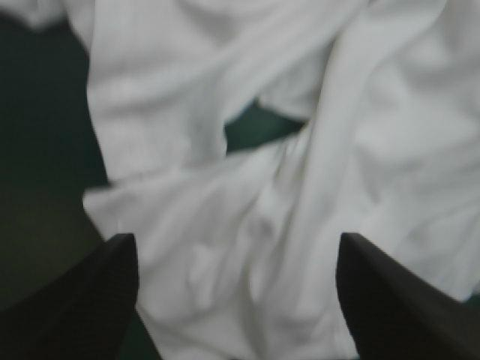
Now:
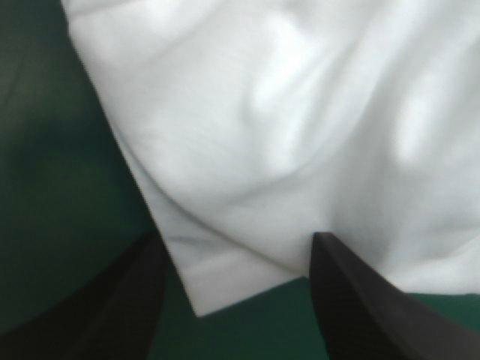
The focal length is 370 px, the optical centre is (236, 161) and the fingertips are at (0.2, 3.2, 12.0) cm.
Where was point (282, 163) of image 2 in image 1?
[205, 303]
